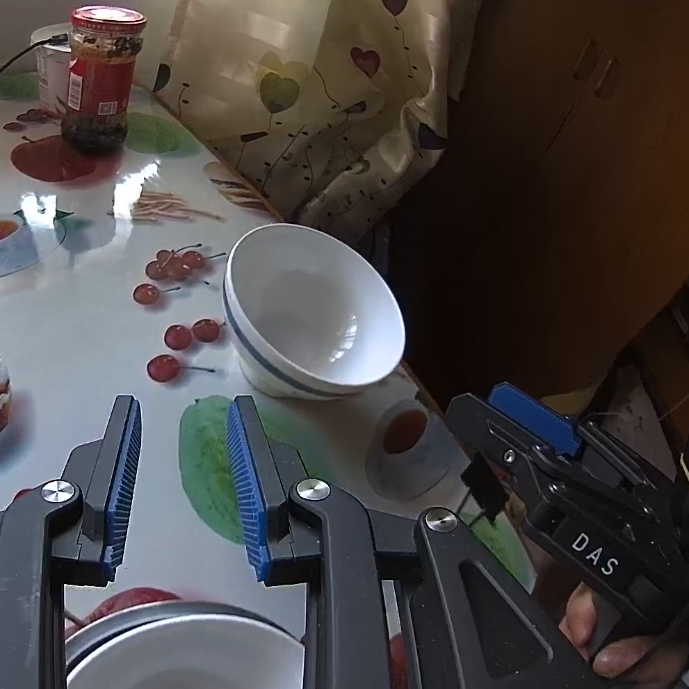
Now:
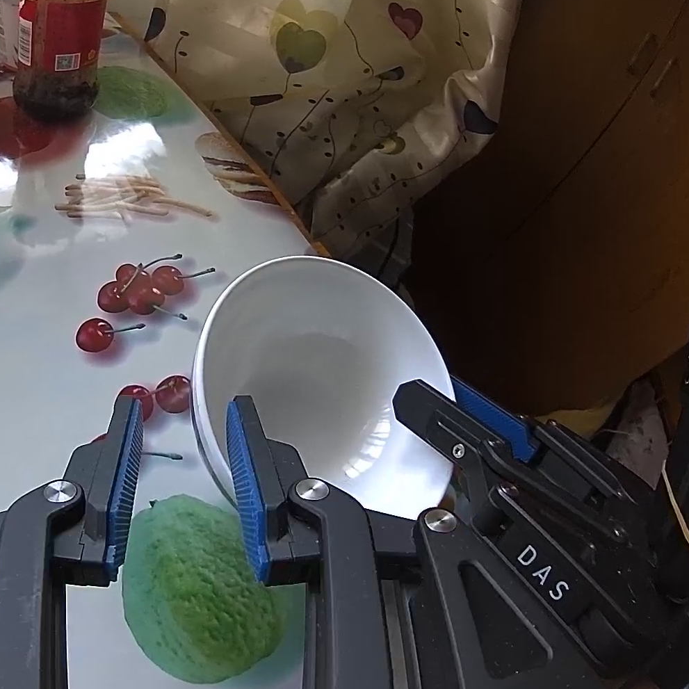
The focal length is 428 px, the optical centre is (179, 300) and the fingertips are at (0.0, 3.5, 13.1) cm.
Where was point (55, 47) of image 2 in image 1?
[99, 97]
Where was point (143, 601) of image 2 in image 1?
[196, 472]
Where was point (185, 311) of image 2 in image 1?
[208, 279]
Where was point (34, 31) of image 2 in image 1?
[83, 84]
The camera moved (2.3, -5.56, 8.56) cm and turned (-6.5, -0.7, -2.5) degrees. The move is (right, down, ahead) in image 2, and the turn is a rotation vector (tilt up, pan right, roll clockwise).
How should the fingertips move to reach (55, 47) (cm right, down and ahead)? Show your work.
Match in image 1: (99, 97)
Lens distortion: too large to triangulate
Depth ≈ 23.4 cm
Right of the camera ≈ -8.0 cm
Down from the camera ≈ -16.4 cm
From the fingertips = (right, down, depth) − fingertips = (-8.0, -16.4, 23.4) − (0.0, 3.5, 13.1) = (-8.0, -19.9, 10.3) cm
Between the fingers? no
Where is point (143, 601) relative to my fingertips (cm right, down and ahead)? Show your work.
Match in image 1: (196, 472)
Lens distortion: too large to triangulate
Depth ≈ 14.5 cm
Right of the camera ≈ -1.5 cm
Down from the camera ≈ 12.5 cm
From the fingertips = (right, down, depth) − fingertips = (-1.5, 12.5, 14.5) − (0.0, 3.5, 13.1) = (-1.5, 9.0, 1.4) cm
Between the fingers? no
